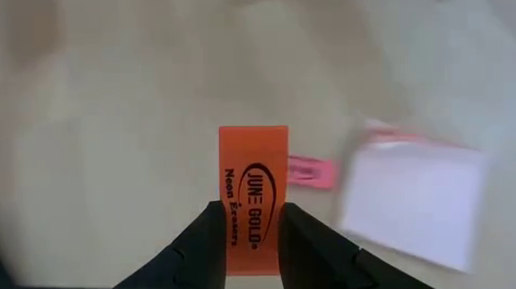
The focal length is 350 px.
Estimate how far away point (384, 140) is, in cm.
22.8
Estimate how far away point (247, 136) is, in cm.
10.0
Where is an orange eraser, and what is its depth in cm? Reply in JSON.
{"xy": [253, 199], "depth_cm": 10.2}
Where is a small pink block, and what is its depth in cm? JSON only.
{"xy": [309, 172], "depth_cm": 22.6}
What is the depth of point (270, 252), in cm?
10.7
